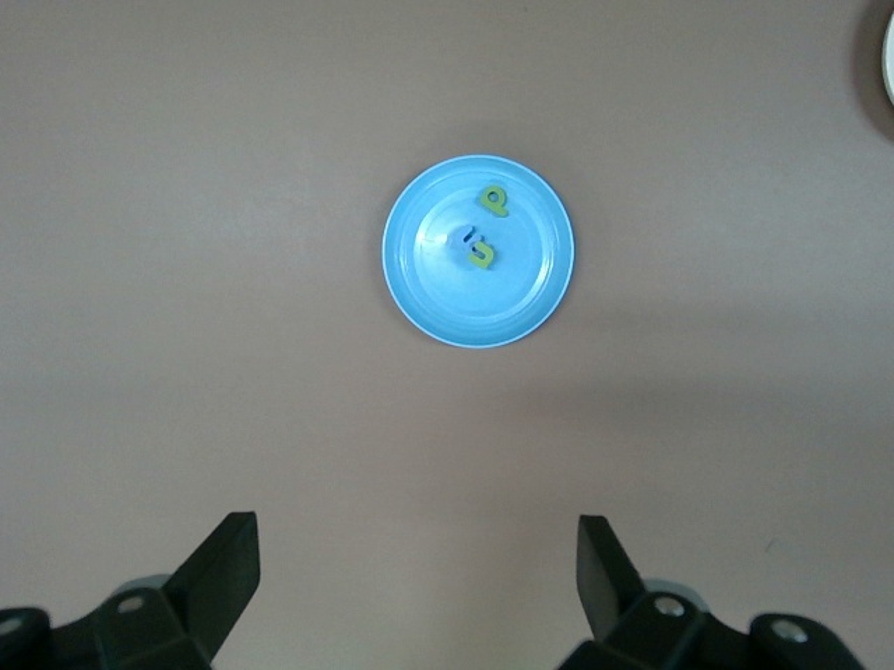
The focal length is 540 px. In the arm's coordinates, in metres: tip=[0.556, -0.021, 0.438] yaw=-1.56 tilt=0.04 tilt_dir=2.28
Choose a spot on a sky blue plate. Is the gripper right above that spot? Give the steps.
Sky blue plate: pixel (419, 279)
Going straight down, the gripper lands at: (455, 350)
Error right in the image ≈ -0.038 m
Error up in the image ≈ 0.079 m
Image right, in the arm's axes = (cos(yaw), sin(yaw)) = (cos(-1.56), sin(-1.56)) = (0.011, -1.000)
Image up, in the arm's axes = (-sin(yaw), cos(yaw)) = (1.000, 0.011)
Move = error right × image right + error up × image up = -0.038 × (0.011, -1.000) + 0.079 × (1.000, 0.011) = (0.079, 0.039) m
New position = tip + move = (0.556, -0.021) + (0.079, 0.039) = (0.635, 0.018) m
Distance to move = √(0.079² + 0.039²) = 0.088 m
Lined up (within 0.02 m)? 0.088 ≥ 0.02, so no
